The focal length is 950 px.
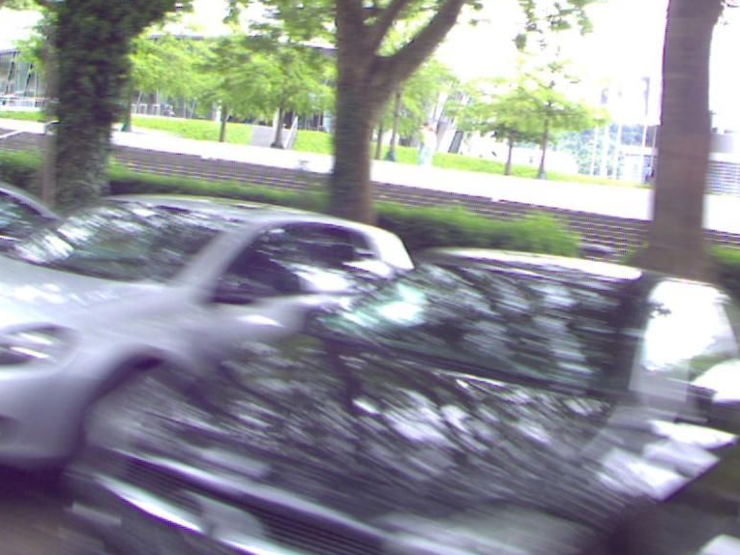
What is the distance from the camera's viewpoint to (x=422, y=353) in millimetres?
5010

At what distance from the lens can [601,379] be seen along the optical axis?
4571 mm

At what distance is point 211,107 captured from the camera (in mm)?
56950

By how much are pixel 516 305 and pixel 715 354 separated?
0.90 m

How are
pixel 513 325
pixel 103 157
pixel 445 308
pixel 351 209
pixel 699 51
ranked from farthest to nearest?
pixel 103 157
pixel 351 209
pixel 699 51
pixel 445 308
pixel 513 325

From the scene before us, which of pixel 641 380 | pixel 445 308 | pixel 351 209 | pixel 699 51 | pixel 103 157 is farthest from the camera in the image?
pixel 103 157

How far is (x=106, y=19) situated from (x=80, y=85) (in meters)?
1.44

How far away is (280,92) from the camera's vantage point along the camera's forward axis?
49111 mm

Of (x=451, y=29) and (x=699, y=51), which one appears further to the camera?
(x=451, y=29)

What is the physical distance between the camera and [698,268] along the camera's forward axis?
6661 mm

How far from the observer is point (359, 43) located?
52.6 ft

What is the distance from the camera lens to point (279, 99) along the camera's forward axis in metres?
48.9

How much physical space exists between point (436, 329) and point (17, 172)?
1987cm

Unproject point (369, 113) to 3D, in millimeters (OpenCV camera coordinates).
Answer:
(-9, -2723, 16225)

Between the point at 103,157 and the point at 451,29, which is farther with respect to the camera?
the point at 103,157

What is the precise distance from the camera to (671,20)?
255 inches

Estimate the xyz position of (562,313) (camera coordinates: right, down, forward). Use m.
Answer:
(1.10, 0.20, 5.50)

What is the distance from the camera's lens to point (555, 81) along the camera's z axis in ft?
148

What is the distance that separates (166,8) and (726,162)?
1618cm

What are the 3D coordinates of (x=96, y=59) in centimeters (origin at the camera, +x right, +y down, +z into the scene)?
(-561, -431, 1929)

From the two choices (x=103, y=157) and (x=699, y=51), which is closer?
(x=699, y=51)

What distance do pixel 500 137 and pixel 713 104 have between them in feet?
163

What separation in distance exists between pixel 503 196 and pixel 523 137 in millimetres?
25571
